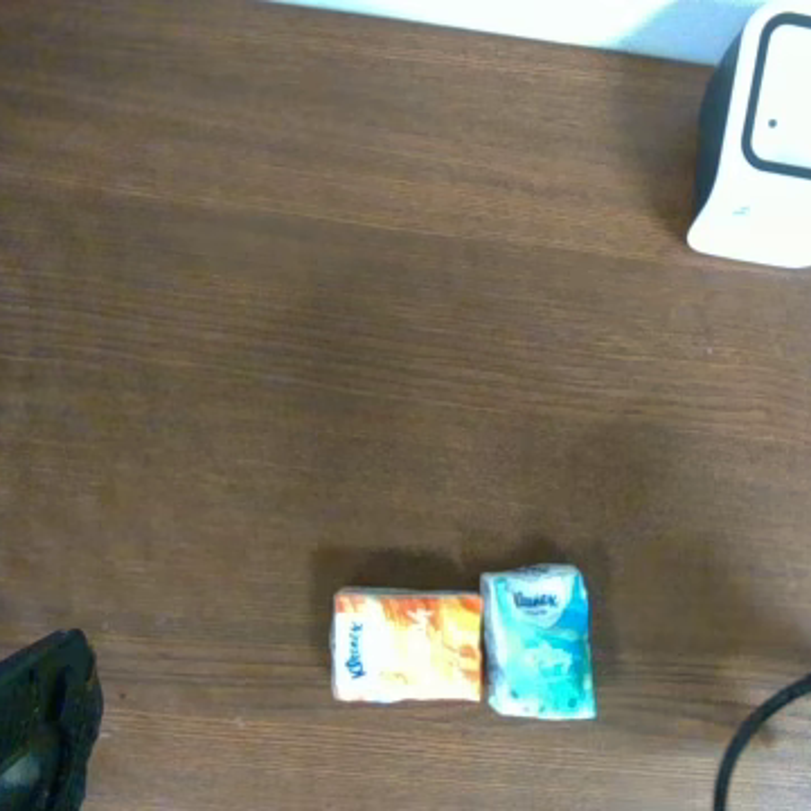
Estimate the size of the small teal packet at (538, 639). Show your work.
Actual span ≈ 7.3 cm
Edges: (535, 566), (542, 717)
Apparent span = √((542 - 535)² + (717 - 566)²) = 151 px
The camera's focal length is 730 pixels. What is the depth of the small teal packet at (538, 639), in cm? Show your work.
Distance = focal length · actual span / apparent span = 730 · 7.3 / 151 = 35.3 cm
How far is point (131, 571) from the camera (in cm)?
38.6
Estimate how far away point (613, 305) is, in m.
0.448
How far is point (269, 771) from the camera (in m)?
0.370
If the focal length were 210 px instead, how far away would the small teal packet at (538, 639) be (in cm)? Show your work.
Distance = focal length · actual span / apparent span = 210 · 7.3 / 151 = 10.2 cm
